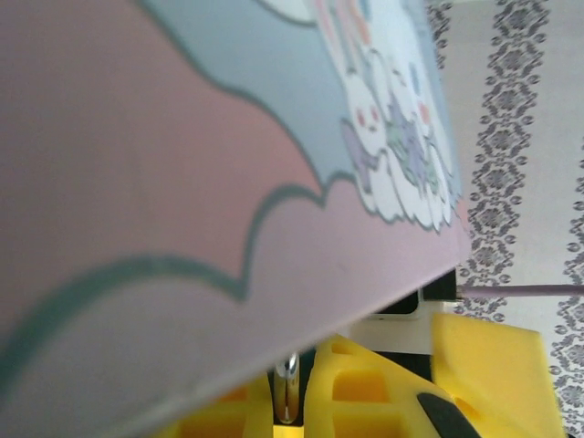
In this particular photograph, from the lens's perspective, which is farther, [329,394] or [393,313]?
[393,313]

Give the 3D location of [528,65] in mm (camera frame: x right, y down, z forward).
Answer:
(361, -233, 527)

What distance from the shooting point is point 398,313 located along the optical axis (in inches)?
7.09

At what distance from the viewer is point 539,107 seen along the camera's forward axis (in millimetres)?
522

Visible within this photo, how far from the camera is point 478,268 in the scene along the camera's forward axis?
0.55 meters

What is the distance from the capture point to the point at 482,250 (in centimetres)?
55.0

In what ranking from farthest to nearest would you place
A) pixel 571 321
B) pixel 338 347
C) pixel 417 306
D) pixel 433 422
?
1. pixel 571 321
2. pixel 417 306
3. pixel 338 347
4. pixel 433 422

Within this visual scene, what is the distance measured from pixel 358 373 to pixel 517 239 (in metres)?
0.57

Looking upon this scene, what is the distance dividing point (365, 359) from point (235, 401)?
1.17 inches

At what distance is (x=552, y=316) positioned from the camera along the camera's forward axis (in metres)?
0.51

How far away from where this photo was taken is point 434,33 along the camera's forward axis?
1.892 ft

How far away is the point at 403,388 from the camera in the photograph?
0.07 m

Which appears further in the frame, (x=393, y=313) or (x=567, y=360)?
(x=567, y=360)

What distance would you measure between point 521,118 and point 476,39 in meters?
0.14

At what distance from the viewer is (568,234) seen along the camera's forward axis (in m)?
0.51

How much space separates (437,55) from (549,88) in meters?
0.17

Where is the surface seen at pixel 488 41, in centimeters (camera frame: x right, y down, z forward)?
(31.3, -27.8, 54.7)
